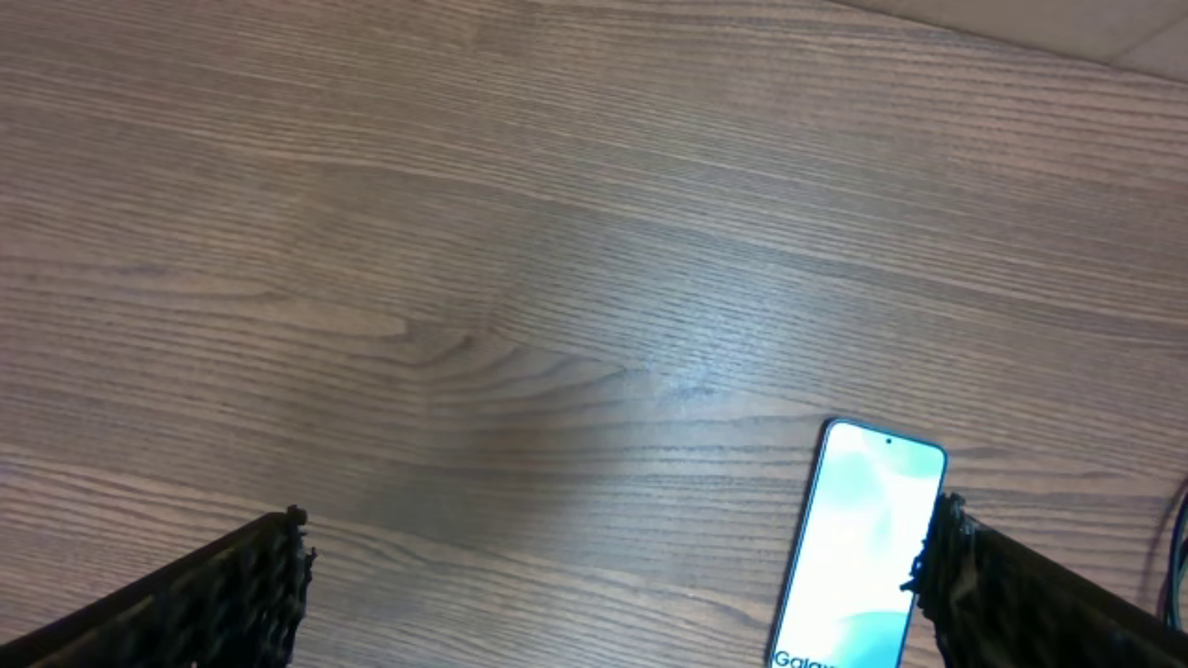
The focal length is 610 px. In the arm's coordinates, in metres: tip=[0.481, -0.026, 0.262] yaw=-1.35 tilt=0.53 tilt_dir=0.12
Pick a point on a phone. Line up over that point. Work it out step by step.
Phone: at (843, 618)
Going straight down, the gripper lands at: (566, 423)
Error right in the image ≈ 0.165 m
Error up in the image ≈ -0.113 m
Image right, in the arm's axes = (cos(yaw), sin(yaw)) = (cos(-1.35), sin(-1.35)) = (0.219, -0.976)
Image up, in the arm's axes = (-sin(yaw), cos(yaw)) = (0.976, 0.219)
Move = error right × image right + error up × image up = 0.165 × (0.219, -0.976) + (-0.113) × (0.976, 0.219) = (-0.074, -0.186) m
New position = tip + move = (0.481, -0.026) + (-0.074, -0.186) = (0.407, -0.212) m
Distance to move = √((-0.074)² + (-0.186)²) = 0.200 m
Lined up before moving (within 0.02 m)? 0.200 ≥ 0.02, so no
